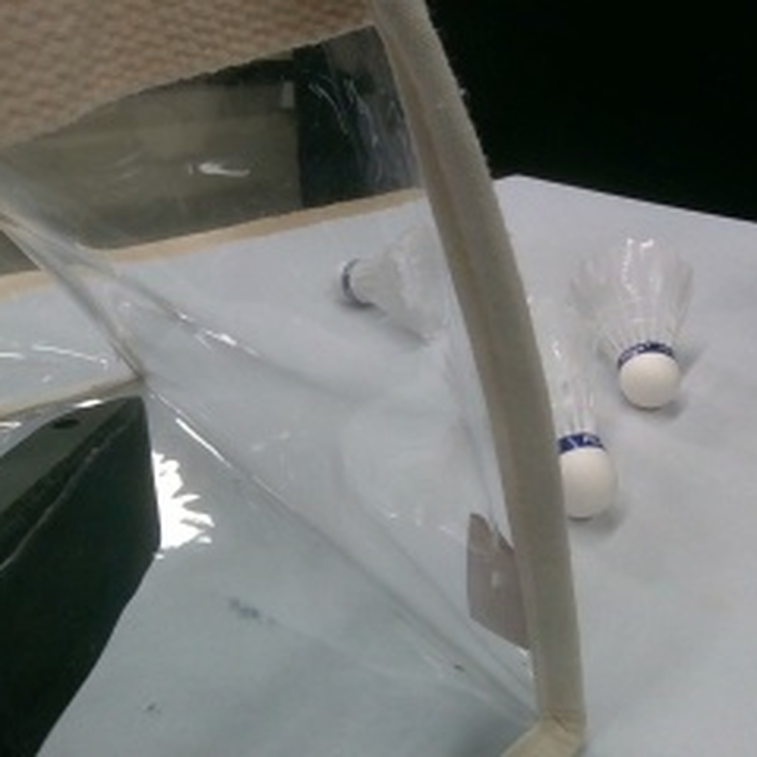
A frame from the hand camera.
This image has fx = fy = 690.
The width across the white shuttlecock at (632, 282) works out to 50 millimeters.
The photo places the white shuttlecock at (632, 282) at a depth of 324 millimeters.
